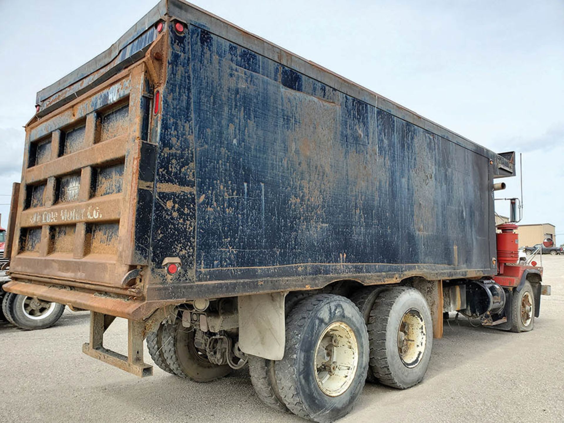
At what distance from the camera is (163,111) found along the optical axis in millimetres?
2838

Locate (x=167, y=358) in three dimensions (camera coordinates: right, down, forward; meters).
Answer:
(-1.27, 1.63, 4.70)

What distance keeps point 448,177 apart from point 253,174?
3761 mm

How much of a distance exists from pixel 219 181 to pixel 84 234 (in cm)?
117

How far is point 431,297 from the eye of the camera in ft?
19.0

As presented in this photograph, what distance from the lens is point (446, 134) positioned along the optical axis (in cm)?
608

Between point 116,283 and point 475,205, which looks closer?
point 116,283

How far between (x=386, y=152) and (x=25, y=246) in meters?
3.99

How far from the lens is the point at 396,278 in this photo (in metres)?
4.79

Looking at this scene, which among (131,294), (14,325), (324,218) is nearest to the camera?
(131,294)

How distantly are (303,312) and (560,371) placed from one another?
382 cm

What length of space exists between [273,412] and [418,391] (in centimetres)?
167

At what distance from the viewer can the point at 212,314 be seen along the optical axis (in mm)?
3678

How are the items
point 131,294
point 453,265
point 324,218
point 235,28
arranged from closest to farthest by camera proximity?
point 131,294, point 235,28, point 324,218, point 453,265

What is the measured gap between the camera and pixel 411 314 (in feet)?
16.3

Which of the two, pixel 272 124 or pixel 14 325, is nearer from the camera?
pixel 272 124

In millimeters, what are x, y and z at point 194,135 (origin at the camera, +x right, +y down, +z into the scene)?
(-621, -539, 3008)

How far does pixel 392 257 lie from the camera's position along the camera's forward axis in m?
4.76

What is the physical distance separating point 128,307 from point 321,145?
2.24m

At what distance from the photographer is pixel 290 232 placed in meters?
3.60

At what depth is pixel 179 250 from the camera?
2.87 m

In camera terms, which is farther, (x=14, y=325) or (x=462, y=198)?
(x=14, y=325)

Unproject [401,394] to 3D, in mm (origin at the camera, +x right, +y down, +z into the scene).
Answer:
(1251, 1926, 4445)
